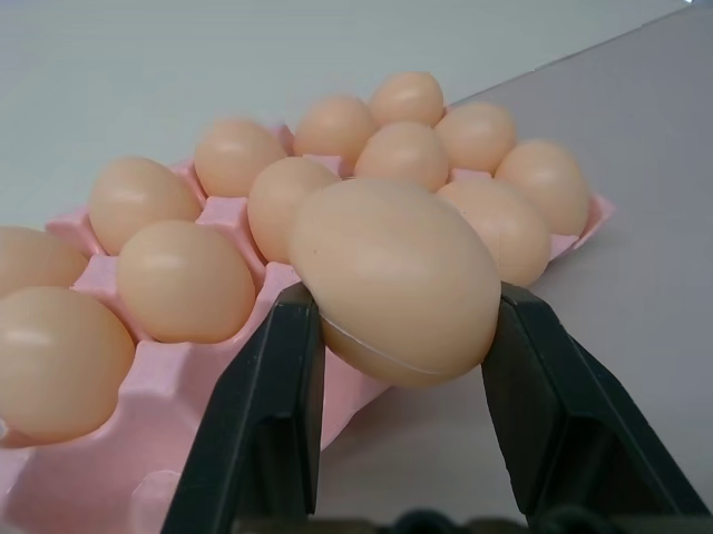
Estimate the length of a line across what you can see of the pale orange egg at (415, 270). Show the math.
True size ≈ 3.6 cm
Edge pixels: (320, 313), (482, 242)
Size in pixels = sqrt((482 - 320)^2 + (313 - 242)^2) = 177 px
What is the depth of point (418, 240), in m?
0.083
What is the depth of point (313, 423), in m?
0.071
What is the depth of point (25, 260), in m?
0.140
